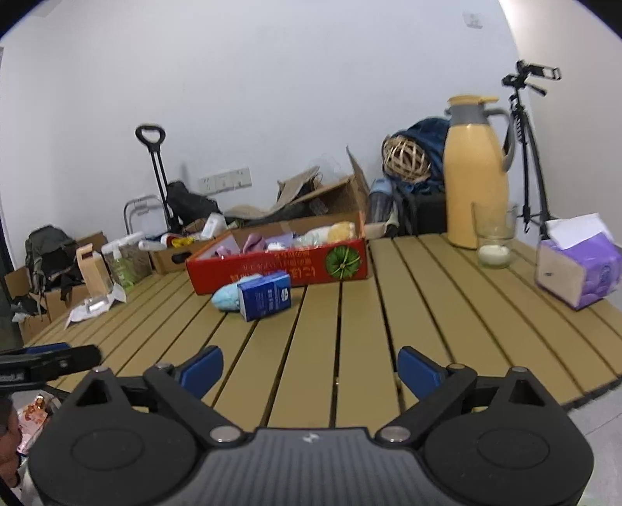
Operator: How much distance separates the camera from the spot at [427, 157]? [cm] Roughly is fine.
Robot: Roughly 91 cm from the viewpoint.
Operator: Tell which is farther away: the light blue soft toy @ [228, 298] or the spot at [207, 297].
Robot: That would be the spot at [207, 297].
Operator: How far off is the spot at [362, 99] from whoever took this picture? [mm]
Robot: I'd estimate 1008 mm.
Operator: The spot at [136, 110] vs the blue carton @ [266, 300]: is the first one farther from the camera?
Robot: yes
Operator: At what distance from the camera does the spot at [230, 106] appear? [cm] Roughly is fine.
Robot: 106 cm.
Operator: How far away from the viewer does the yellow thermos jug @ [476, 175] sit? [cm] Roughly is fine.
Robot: It's 45 cm away.
